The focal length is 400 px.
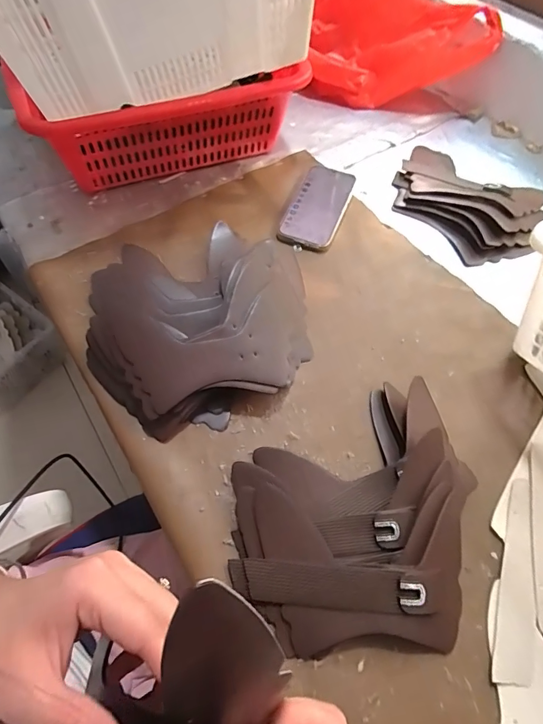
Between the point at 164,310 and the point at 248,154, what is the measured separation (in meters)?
0.326

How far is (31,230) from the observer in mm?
534

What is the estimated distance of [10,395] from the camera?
3.832 feet

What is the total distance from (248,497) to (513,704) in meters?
0.260

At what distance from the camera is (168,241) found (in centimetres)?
53.6

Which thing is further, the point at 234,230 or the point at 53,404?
the point at 53,404

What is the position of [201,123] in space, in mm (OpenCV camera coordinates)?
(-96, -323, 542)

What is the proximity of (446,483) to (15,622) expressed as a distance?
34.1cm

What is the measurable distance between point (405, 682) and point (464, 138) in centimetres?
77.4

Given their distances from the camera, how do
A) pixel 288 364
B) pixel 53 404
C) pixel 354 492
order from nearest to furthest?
pixel 354 492
pixel 288 364
pixel 53 404

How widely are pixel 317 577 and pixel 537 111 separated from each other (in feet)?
2.552

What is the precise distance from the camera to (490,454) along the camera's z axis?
42.2 cm

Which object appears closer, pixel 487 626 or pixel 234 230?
pixel 487 626

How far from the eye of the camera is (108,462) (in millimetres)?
1330

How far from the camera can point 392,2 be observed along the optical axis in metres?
0.697

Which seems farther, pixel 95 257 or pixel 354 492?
pixel 95 257

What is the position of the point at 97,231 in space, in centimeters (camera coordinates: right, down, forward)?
(-24.0, -17.8, 53.6)

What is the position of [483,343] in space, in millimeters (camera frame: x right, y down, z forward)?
(252, -21, 494)

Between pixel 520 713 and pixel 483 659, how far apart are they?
0.040 m

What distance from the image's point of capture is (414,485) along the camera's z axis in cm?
37.1

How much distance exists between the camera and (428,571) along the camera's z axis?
0.333 metres

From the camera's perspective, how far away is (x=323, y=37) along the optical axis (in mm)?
717

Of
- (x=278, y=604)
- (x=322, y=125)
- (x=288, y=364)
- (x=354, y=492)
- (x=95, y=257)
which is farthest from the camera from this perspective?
(x=322, y=125)
